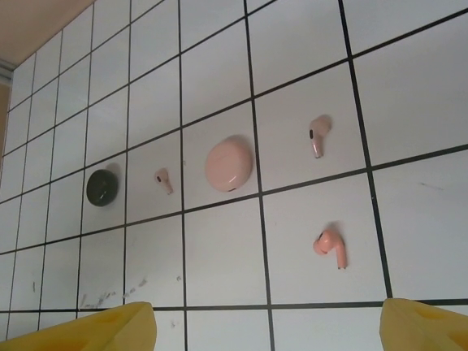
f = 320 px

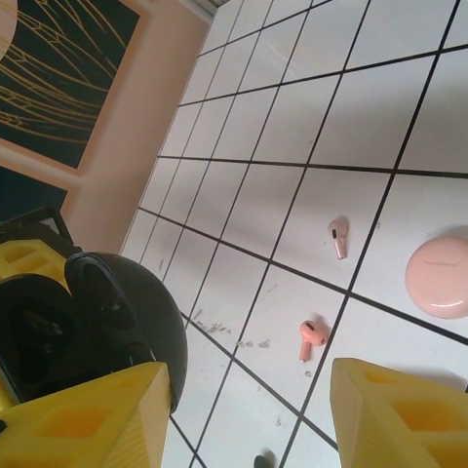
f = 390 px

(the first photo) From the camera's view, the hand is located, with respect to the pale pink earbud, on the left.
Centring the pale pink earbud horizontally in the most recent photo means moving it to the left.
